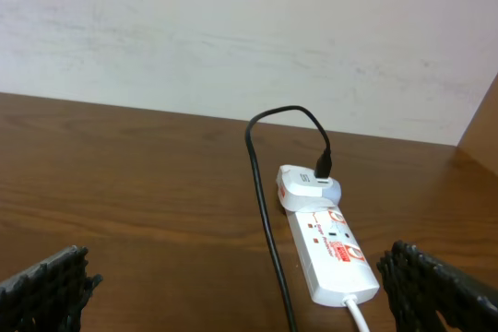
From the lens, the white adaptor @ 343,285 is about 27cm away.
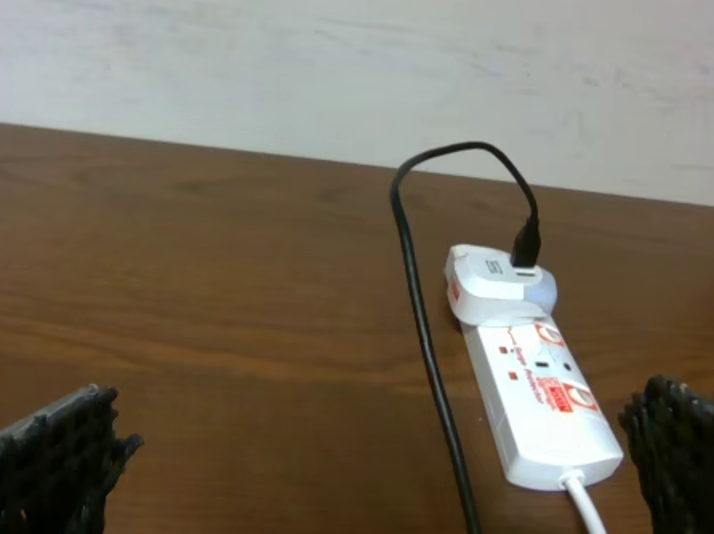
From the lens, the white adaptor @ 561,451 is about 27cm away.
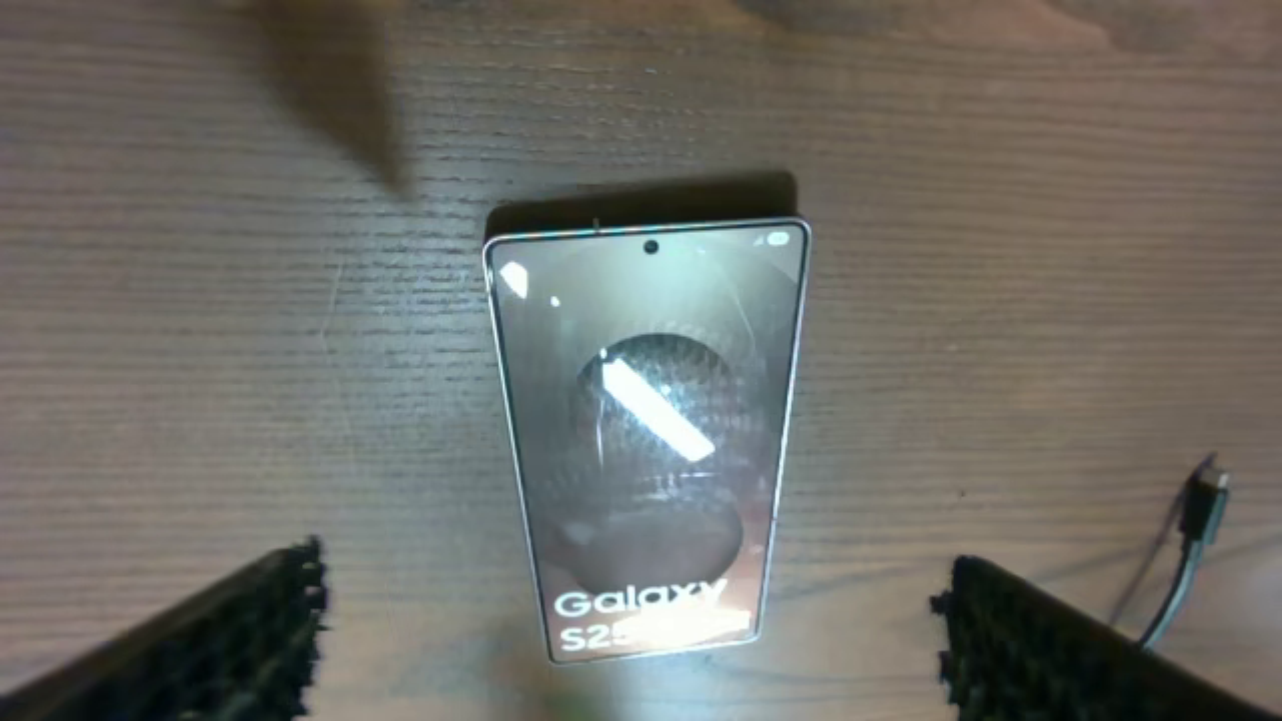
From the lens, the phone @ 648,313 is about 16cm away.
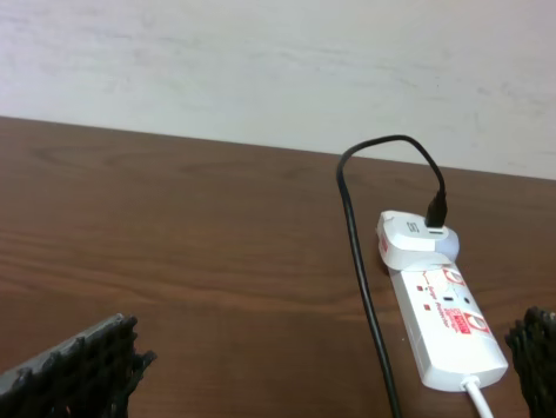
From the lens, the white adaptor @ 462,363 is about 27cm away.
